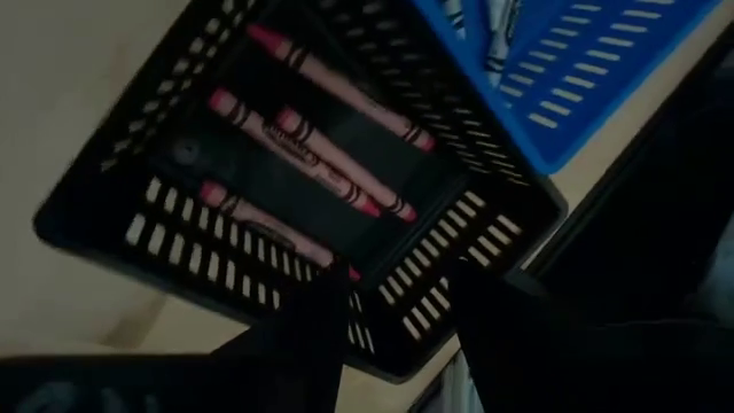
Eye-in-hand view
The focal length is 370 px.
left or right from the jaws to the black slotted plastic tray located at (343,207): left
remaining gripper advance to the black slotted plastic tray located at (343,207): 0.073 m
